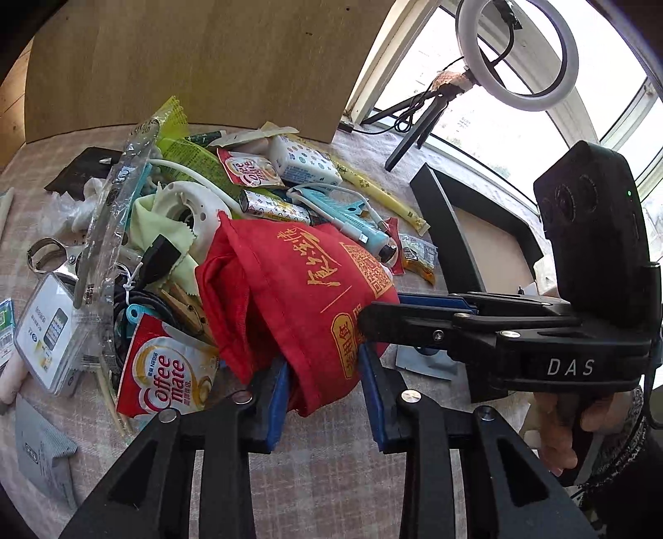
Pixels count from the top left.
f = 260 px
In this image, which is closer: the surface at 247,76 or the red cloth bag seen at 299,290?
the red cloth bag seen at 299,290
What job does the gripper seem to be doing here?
It seems to be picking a red bag out of a pile of mixed items, perhaps to sort or clear them.
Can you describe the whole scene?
A messy pile of packets, cables, wrappers and other small items sits on a checked cloth by a window. Black gripper jaws reach in around a red bag with gold characters, and a hand holds a black device marked DAS at the right. Behind are a wooden board, an open black-sided box and a ring light on a tripod.
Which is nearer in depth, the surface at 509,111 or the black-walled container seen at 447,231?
the black-walled container seen at 447,231
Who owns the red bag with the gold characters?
The photo can't show who owns it.
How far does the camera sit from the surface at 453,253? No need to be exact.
approximately 11 inches
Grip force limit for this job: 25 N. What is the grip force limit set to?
25 N.
